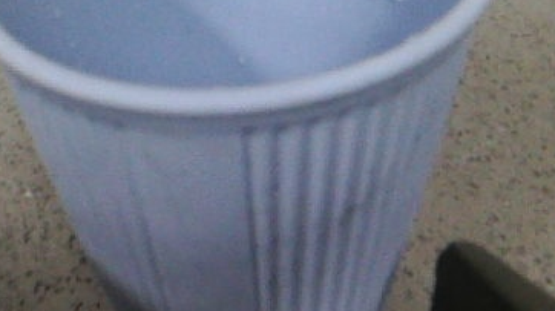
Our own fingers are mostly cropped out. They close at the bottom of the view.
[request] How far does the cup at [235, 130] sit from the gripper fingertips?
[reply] 3.4 cm
